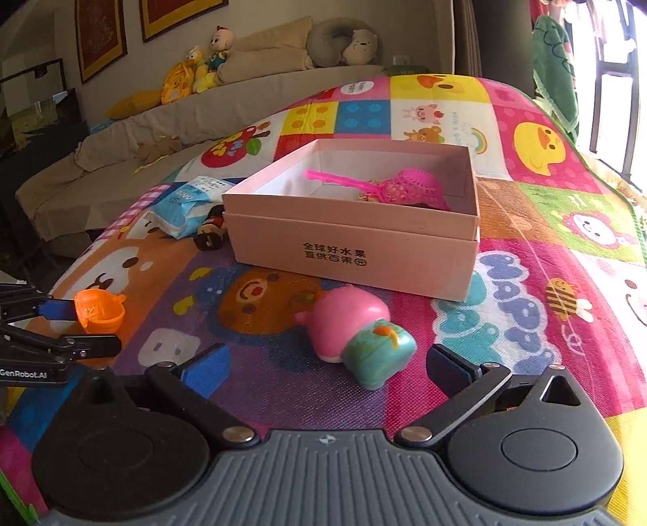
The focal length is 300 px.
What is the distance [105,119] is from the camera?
64.42 inches

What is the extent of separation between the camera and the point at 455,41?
24.35 inches

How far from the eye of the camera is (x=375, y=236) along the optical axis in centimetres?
20.3

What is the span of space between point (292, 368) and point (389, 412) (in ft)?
0.21

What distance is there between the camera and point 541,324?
0.18 meters

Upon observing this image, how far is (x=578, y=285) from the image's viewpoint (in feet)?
0.65

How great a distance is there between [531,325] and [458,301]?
0.198 feet

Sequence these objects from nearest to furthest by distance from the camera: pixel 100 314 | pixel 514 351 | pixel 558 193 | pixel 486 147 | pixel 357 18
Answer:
1. pixel 514 351
2. pixel 100 314
3. pixel 558 193
4. pixel 486 147
5. pixel 357 18

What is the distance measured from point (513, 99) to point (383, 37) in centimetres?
96.1

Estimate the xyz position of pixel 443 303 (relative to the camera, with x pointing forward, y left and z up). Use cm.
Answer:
(21.0, -8.5, -2.2)

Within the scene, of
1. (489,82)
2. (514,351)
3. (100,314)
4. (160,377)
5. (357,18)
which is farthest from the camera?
(357,18)

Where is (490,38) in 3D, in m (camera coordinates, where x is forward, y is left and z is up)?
(0.671, -0.553, 0.795)

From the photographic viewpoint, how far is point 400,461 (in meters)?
0.05

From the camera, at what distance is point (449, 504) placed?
3.6cm

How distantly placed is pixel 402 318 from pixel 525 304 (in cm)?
10.1

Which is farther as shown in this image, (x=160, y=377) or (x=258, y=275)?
(x=258, y=275)

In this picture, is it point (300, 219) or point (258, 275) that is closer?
point (300, 219)

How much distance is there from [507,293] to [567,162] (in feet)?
1.43

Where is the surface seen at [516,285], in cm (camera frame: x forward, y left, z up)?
(21.1, -15.4, -1.0)

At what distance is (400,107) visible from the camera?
1.622 ft

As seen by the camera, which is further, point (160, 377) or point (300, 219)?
point (300, 219)

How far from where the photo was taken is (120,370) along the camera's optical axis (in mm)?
181

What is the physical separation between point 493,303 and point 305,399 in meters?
0.15
